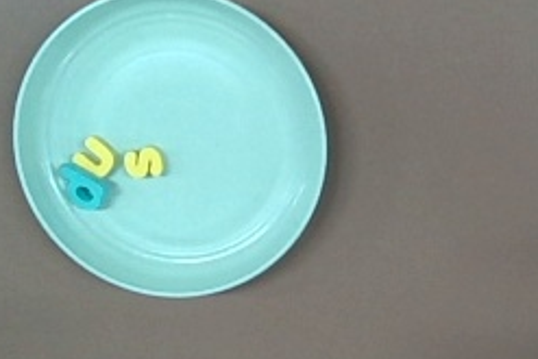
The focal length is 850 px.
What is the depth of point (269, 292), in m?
0.581
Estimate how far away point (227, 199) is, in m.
0.562
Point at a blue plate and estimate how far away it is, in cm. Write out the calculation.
Pixel: (168, 68)
Endpoints: (14, 142), (325, 142)
Size in pixels = 325 - 14 = 311 px
Physical size ≈ 19.9 cm
Distance = focal length * physical size / size in pixels = 850 * 19.9 / 311 = 54.4 cm
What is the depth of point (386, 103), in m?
0.552
